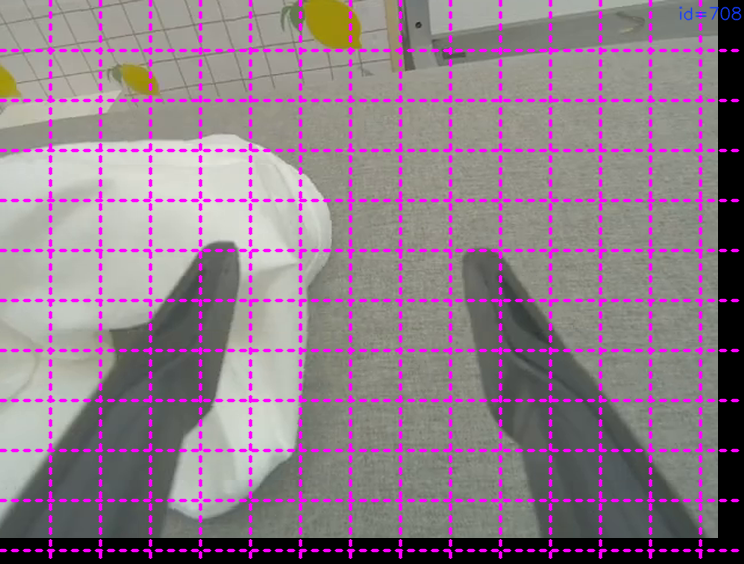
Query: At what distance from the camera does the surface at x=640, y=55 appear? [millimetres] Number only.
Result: 362
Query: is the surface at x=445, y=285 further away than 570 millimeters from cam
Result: Nope
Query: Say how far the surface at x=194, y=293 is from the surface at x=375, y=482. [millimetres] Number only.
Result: 120
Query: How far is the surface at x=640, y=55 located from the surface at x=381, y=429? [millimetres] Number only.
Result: 306
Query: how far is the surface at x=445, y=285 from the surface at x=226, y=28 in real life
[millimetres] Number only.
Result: 755
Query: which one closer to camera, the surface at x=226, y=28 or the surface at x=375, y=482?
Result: surface at x=375, y=482
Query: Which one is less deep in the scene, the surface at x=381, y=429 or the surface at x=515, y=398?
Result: surface at x=515, y=398
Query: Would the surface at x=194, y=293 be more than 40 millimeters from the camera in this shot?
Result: Yep
